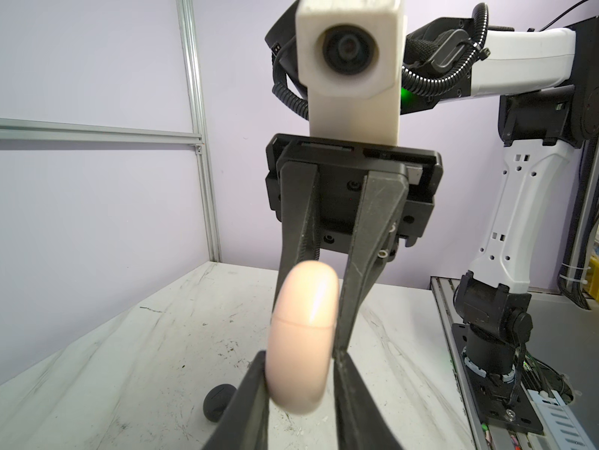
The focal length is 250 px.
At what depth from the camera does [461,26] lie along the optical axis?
0.21 meters

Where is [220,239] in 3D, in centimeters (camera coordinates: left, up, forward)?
(28.8, -4.8, 93.5)

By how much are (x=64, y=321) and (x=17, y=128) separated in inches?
13.81

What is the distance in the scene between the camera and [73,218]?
0.53m

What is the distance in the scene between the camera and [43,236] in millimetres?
491

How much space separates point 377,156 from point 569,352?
0.57 metres

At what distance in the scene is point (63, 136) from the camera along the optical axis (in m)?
0.49

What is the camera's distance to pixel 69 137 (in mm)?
500

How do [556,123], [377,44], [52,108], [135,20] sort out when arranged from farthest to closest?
[135,20] > [52,108] > [556,123] > [377,44]

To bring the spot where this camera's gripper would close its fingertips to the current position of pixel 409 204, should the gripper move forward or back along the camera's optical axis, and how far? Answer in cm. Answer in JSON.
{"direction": "forward", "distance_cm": 5.4}

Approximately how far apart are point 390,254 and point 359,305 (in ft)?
0.21

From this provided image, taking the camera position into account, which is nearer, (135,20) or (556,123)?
(556,123)

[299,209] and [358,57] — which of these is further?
[299,209]

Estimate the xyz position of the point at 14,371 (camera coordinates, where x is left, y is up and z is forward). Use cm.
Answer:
(50.7, -24.4, 46.5)

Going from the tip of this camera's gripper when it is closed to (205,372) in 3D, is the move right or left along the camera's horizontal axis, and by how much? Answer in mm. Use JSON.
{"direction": "left", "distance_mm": 162}

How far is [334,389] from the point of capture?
0.295 ft

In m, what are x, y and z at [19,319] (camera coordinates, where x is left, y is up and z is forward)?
(0.502, -0.159, 0.468)

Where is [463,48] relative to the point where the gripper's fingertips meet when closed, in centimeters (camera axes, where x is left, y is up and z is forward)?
(-13.2, 18.4, 10.6)

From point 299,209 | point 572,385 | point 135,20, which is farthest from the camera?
point 135,20

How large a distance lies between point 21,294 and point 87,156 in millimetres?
270

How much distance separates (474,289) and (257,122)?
679 mm

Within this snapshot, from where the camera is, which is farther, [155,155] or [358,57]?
[155,155]

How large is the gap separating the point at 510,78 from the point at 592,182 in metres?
0.49

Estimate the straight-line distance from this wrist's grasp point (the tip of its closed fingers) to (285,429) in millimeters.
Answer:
321

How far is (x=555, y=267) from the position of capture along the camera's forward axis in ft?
2.02

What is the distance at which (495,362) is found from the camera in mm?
375

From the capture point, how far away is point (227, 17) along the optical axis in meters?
0.72
